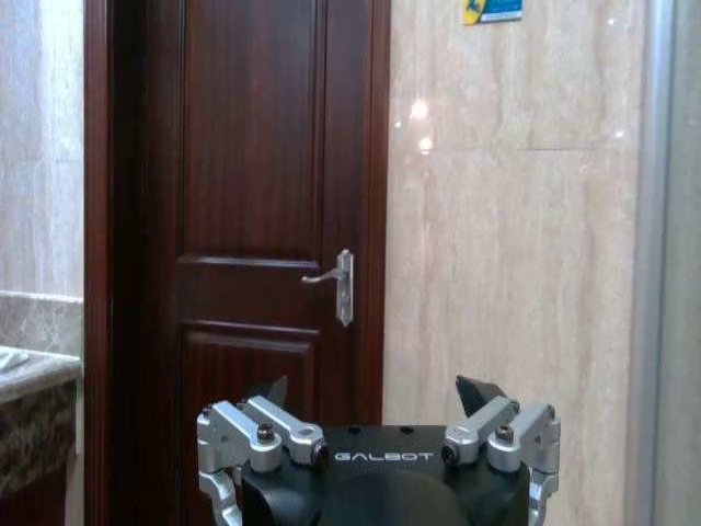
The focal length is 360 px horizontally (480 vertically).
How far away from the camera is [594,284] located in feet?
2.502

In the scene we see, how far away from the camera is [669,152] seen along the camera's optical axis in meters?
0.708

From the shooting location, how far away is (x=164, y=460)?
1.073m

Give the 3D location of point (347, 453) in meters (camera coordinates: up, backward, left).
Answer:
(-0.052, -0.131, 0.003)

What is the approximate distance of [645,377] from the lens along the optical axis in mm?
718

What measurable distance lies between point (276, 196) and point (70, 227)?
59.3 centimetres

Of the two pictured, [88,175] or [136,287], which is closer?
[88,175]

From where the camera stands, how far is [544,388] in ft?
2.552

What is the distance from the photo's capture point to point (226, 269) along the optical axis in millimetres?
1023

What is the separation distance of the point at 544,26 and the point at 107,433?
1347 millimetres

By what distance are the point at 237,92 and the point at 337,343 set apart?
0.605 metres

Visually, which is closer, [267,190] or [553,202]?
[553,202]

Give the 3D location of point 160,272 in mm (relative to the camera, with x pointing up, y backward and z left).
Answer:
(-16, -1061, 583)

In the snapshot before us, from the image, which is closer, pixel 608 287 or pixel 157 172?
pixel 608 287

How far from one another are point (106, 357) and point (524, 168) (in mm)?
1130

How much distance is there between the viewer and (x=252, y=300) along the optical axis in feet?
3.311

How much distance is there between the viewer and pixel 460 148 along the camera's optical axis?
2.656 feet

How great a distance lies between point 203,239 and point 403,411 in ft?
2.202

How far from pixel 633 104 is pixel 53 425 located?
1.506 m

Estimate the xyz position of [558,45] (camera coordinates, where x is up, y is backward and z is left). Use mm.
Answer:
(358, -774, -442)

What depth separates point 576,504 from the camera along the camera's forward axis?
0.766 metres
